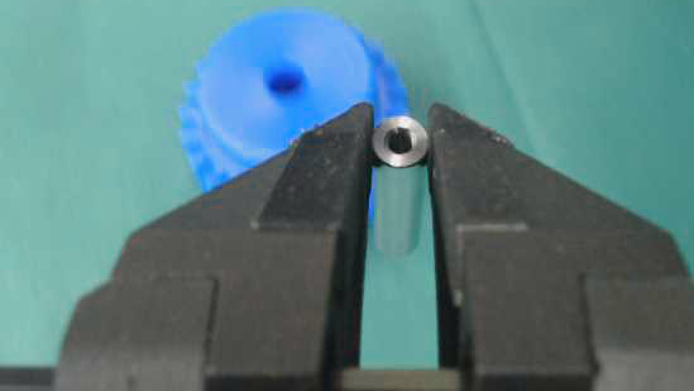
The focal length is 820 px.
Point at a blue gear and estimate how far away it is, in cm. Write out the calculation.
Pixel: (287, 68)
Edge pixels: (181, 123), (378, 47)
Apparent span = sqrt((378 - 181)^2 + (123 - 47)^2) = 211 px
Actual span: about 7.4 cm
Depth = focal length * actual span / apparent span = 820 * 7.4 / 211 = 28.8 cm
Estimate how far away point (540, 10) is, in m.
0.345
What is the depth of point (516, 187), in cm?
11.0
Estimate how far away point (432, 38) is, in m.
0.339
